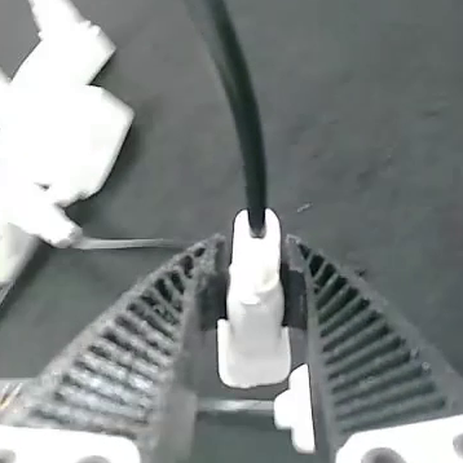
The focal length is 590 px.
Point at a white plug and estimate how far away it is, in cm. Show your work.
Pixel: (252, 340)
Opposite edges: (227, 300), (284, 297)
Size in pixels = √((284 - 227)² + (300 - 297)²) = 57 px
Physical size ≈ 1.2 cm
Depth = focal length × physical size / size in pixels = 590 × 1.2 / 57 = 12.4 cm
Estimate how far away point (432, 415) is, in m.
0.083
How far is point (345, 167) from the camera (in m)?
0.261
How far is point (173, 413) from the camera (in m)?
0.088
